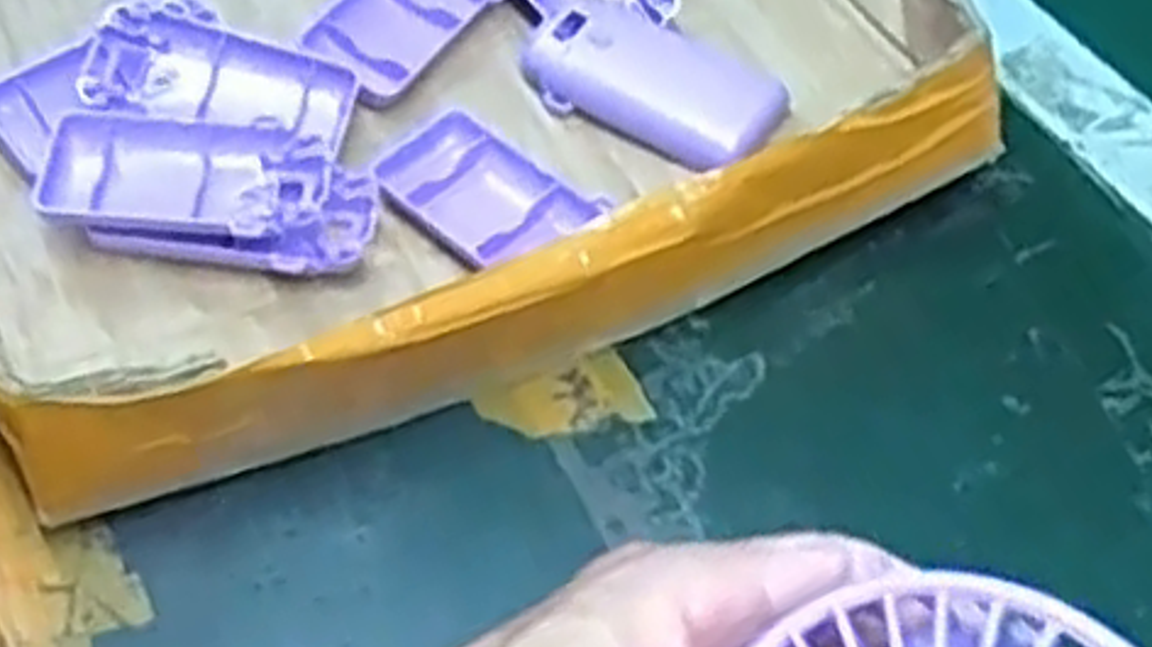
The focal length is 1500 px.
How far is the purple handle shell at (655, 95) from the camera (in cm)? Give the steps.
Endpoints: (531, 32), (770, 137)
Real span ≈ 9.4 cm
Span in the image = √((770 - 531)² + (137 - 32)²) = 261 px
Depth = focal length × real span / span in the image = 1500 × 9.4 / 261 = 54.0 cm
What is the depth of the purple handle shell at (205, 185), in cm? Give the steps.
Endpoints: (38, 177), (377, 224)
Real span ≈ 11.6 cm
Span in the image = √((377 - 38)² + (224 - 177)²) = 342 px
Depth = focal length × real span / span in the image = 1500 × 11.6 / 342 = 50.9 cm
